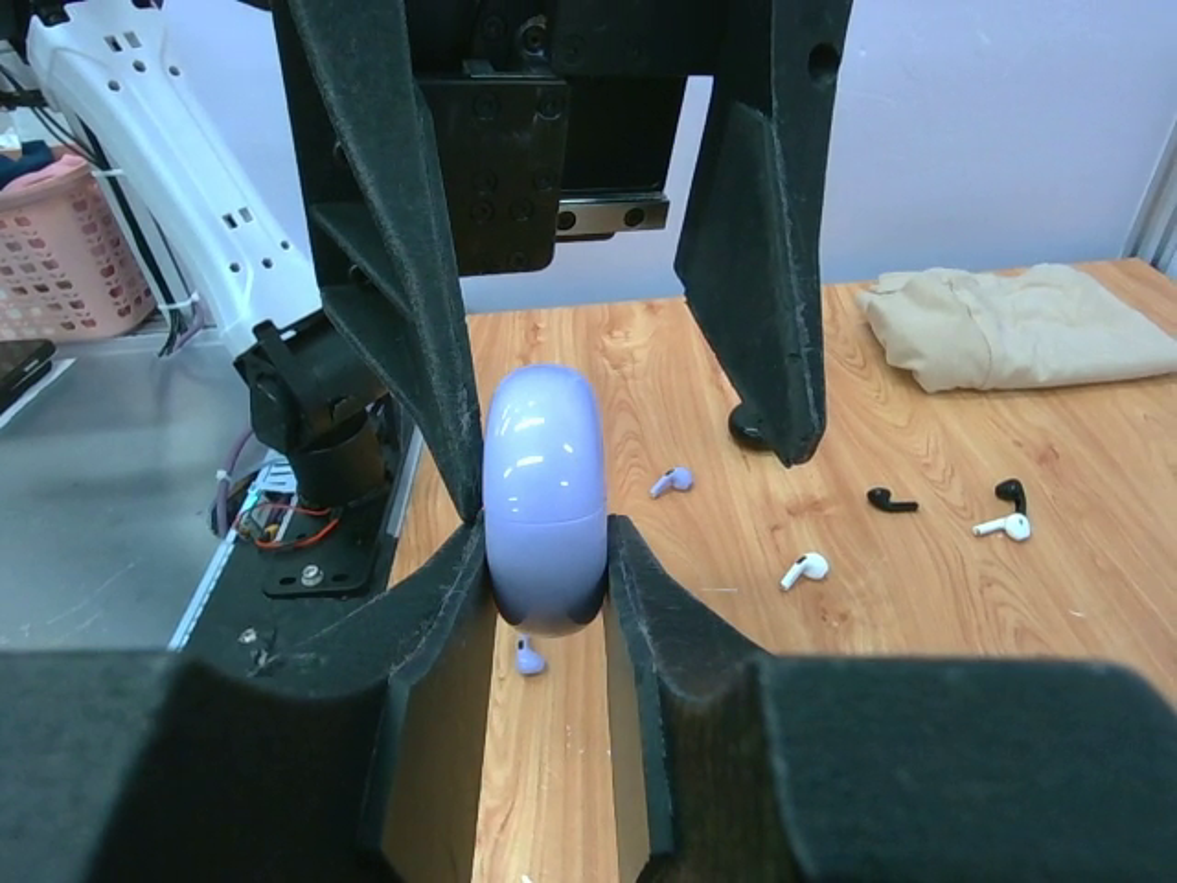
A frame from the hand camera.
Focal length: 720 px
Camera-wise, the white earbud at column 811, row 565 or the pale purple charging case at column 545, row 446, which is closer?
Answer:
The pale purple charging case, I think.
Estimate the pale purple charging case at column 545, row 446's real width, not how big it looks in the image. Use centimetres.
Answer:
1.9 centimetres or so.
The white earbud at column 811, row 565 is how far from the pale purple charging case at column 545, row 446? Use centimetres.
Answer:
~36.2 centimetres
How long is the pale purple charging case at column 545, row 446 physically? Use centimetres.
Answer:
I'd say 4.6 centimetres.
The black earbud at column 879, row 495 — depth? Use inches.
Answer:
About 18.9 inches from the camera.
